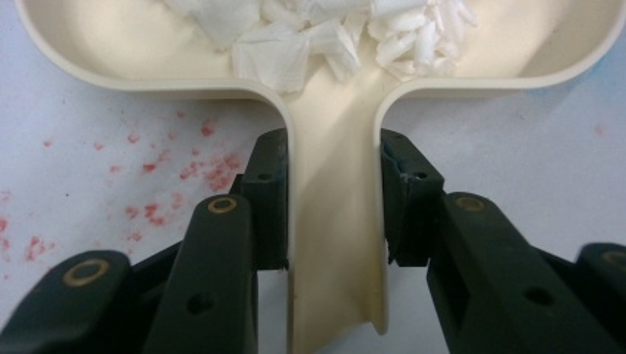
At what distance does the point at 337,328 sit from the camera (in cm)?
9.8

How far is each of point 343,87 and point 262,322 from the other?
3.38 inches

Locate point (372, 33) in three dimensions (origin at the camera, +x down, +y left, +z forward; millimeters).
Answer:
(-44, -19, 98)

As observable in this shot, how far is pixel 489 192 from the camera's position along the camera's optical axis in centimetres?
11.6

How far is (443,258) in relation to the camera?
0.239 ft

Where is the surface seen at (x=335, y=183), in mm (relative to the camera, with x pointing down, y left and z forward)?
(2, -8, 100)

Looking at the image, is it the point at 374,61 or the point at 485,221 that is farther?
the point at 374,61

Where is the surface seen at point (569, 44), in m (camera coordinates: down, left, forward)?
(-0.040, -0.078, 0.096)

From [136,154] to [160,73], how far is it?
0.03 metres

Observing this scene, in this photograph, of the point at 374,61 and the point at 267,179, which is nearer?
the point at 267,179

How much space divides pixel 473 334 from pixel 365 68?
7.7 cm

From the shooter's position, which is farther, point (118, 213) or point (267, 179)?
point (118, 213)

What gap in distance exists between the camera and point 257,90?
0.276ft

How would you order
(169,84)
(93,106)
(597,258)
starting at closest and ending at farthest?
(597,258), (169,84), (93,106)

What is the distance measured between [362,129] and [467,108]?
0.04 meters

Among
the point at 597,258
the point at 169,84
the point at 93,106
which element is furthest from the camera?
the point at 93,106

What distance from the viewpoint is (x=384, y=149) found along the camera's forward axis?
0.293ft

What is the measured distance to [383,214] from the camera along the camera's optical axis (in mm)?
89

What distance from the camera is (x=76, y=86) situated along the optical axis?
4.34 inches

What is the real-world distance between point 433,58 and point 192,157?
0.09 meters

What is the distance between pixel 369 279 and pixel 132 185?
0.09m

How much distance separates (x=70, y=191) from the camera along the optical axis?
111 millimetres

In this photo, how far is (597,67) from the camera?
0.12 metres
